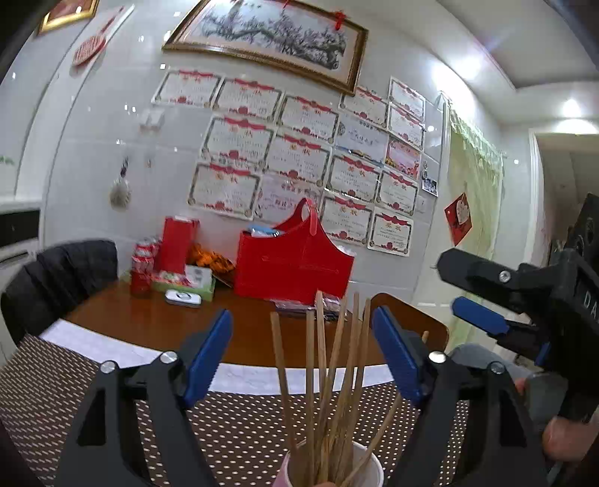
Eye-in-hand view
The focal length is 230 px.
Looking through the camera, the surface at (x=297, y=295) is about 80 centimeters away.
Looking through the camera, the surface at (x=461, y=317) is about 16 centimeters away.
Looking through the camera, the surface at (x=451, y=120) is about 113 centimeters away.
Looking through the camera, the surface at (x=464, y=309) is about 16 centimeters away.
Looking through the camera, the surface at (x=162, y=250) is about 68 centimeters away.
